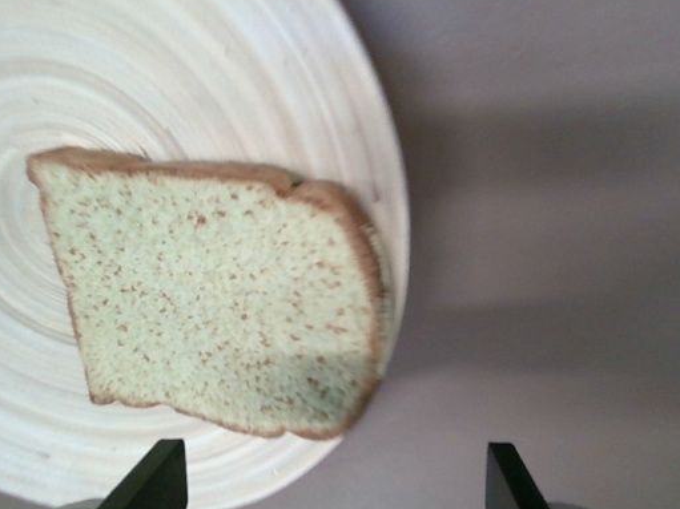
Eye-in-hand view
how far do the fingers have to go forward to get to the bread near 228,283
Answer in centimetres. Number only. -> 3.0
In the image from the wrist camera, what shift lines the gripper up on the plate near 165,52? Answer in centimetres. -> 6.4 left and 13.4 up
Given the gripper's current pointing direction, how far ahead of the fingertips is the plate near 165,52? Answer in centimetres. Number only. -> 3.8
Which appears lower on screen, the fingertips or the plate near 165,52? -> the fingertips
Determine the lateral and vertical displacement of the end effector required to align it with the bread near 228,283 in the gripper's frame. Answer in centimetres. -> 4.2 left and 5.0 up
